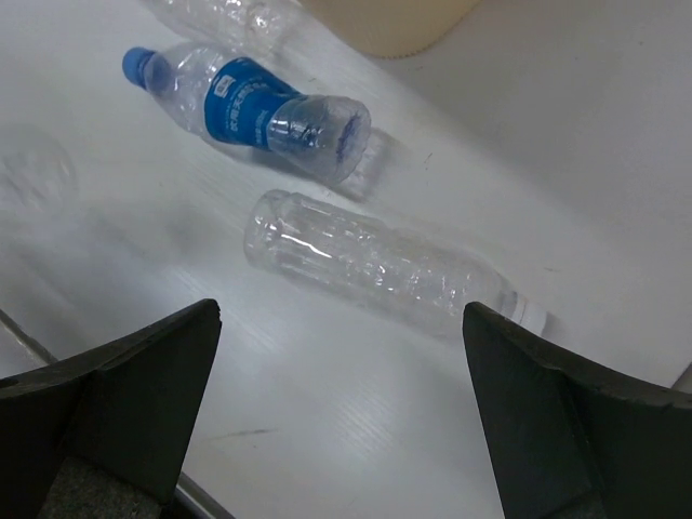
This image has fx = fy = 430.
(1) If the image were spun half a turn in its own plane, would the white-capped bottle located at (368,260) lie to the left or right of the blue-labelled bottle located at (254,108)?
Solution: left
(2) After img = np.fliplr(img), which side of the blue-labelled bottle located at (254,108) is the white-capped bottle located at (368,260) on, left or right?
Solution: left
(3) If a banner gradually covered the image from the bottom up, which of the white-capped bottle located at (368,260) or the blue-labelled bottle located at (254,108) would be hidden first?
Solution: the white-capped bottle
